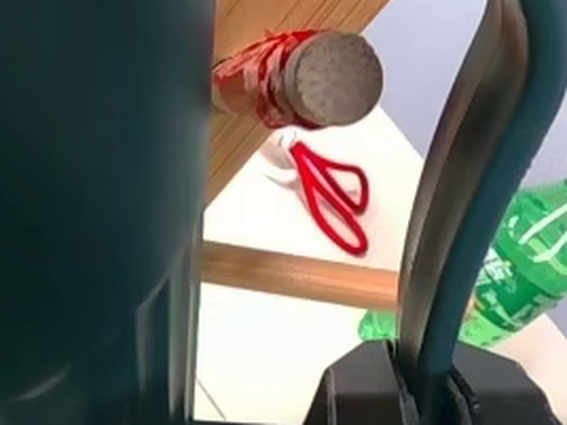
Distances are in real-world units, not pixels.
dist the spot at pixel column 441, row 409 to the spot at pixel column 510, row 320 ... 13.8 in.
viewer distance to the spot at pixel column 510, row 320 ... 16.3 in.
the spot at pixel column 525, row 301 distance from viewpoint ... 16.0 in.
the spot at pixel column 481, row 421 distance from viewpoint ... 2.8 in.
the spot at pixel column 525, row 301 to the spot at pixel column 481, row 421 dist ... 13.8 in.
